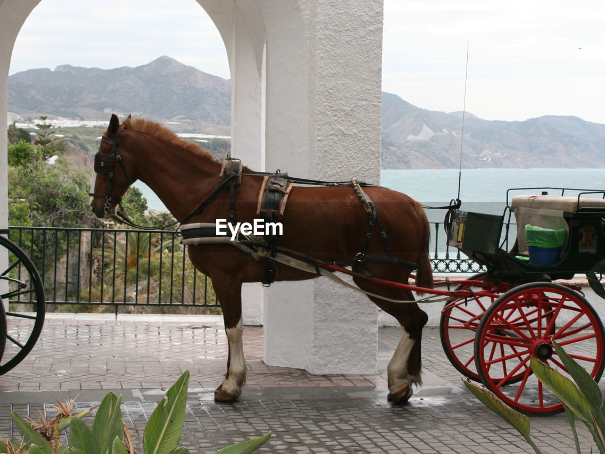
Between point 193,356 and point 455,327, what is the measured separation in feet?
9.44

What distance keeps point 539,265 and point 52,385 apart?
4.29 meters

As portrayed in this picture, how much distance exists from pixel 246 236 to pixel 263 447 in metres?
1.64

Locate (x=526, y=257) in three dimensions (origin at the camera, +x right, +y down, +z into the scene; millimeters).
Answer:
(1970, 271, 6264)

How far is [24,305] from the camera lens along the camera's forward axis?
26.1 metres

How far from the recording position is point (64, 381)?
6.38 meters

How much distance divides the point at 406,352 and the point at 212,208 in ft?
6.54

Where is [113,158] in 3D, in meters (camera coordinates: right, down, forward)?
(-1.53, -0.56, 5.76)

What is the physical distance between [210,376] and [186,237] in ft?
5.63

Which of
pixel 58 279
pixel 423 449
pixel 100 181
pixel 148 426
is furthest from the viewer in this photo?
pixel 58 279

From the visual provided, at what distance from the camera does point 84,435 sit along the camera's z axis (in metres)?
2.10

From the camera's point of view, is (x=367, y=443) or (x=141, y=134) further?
(x=141, y=134)

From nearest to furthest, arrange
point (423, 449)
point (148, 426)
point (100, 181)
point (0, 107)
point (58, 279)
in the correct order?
point (148, 426) → point (423, 449) → point (100, 181) → point (0, 107) → point (58, 279)

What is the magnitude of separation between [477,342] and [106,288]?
29.1 m

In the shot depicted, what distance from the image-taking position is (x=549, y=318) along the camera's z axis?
5748 millimetres

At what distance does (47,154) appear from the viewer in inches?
2358

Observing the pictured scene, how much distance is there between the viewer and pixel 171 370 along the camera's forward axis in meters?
6.93

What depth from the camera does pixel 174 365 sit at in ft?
23.6

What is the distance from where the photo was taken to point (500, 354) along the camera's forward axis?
836cm

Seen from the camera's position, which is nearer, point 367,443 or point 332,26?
point 367,443

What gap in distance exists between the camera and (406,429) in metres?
5.30

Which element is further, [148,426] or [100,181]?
[100,181]

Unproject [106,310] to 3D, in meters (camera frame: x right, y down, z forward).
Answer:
(-8.77, 3.73, 31.80)
